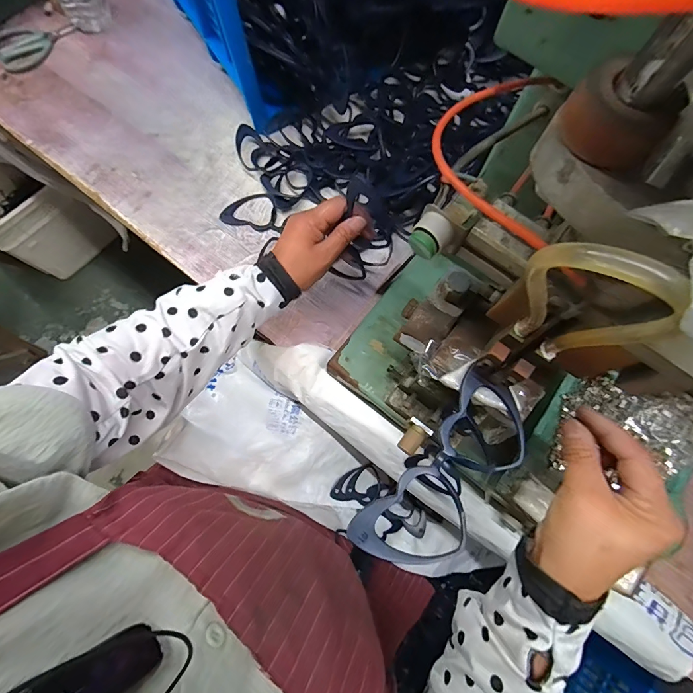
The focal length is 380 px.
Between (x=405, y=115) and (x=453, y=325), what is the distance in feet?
1.405

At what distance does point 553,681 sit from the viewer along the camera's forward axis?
24.2cm

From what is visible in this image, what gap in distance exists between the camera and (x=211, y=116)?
56.1 centimetres

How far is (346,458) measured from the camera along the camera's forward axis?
1.817 feet

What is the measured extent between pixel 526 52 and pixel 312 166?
356 mm

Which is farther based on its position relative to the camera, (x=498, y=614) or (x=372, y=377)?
(x=372, y=377)

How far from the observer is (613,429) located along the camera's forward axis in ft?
0.789

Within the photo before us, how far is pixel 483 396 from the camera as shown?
10.71 inches

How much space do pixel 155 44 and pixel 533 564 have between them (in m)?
0.843

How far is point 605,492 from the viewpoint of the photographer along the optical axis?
0.233m

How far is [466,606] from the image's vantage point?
1.027 ft

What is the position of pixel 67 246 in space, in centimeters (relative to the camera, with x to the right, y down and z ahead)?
(-85.9, -30.8, 116.7)

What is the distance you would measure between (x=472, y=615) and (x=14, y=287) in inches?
59.19

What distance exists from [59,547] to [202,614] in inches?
3.38

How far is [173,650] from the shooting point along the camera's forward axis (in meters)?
0.203

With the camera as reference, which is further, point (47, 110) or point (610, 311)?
point (47, 110)

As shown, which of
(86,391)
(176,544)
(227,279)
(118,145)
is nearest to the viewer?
(176,544)

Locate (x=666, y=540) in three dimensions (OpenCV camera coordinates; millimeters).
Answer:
(183, 111, 217)

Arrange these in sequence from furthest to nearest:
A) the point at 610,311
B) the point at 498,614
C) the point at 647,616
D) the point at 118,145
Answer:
1. the point at 118,145
2. the point at 647,616
3. the point at 498,614
4. the point at 610,311

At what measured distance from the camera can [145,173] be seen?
1.754 ft

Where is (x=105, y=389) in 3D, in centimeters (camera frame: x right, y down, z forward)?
(-19.9, 3.6, 31.4)

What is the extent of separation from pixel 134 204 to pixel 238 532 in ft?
1.515

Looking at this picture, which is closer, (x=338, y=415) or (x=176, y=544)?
(x=176, y=544)
